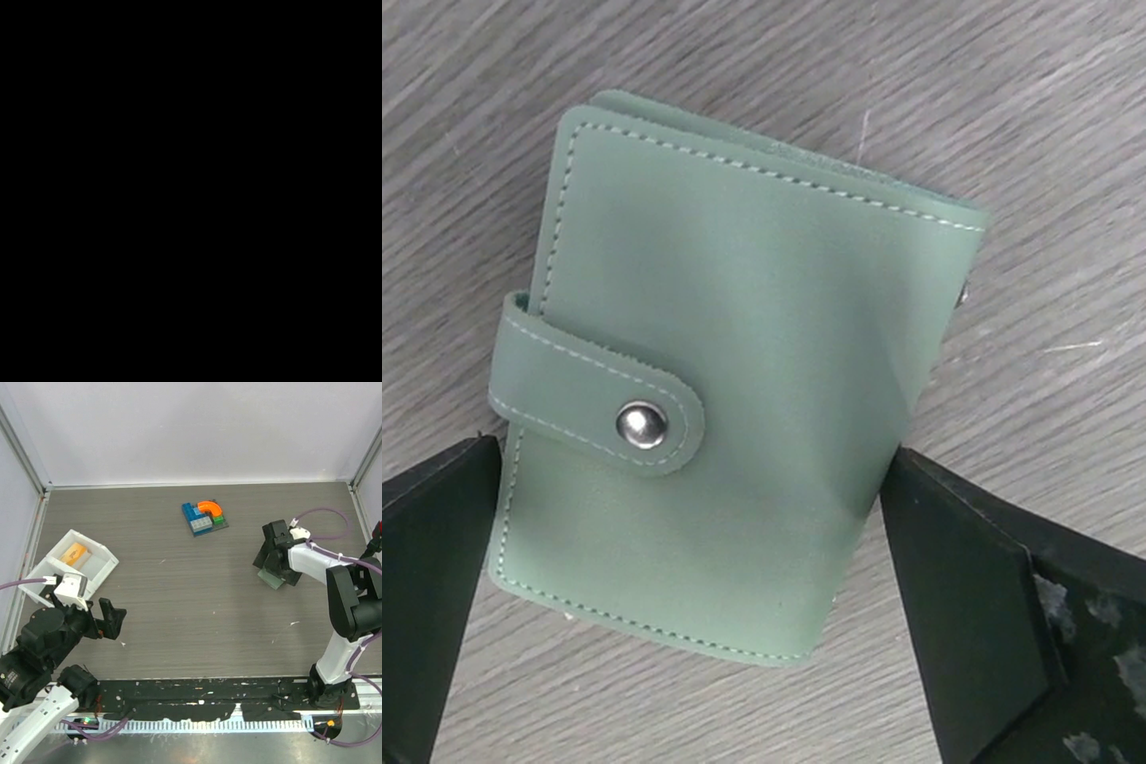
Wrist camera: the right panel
[request] Where is the closed card holder located at (734,384) left-right relative to the gripper fingers, and how far (cm)?
[reply] Estimate: 1.0 centimetres to the right.
[request] Give the depth of the closed card holder located at (734,384) relative to the camera. Use cm.
[reply] Roughly 13.0 centimetres from the viewpoint.
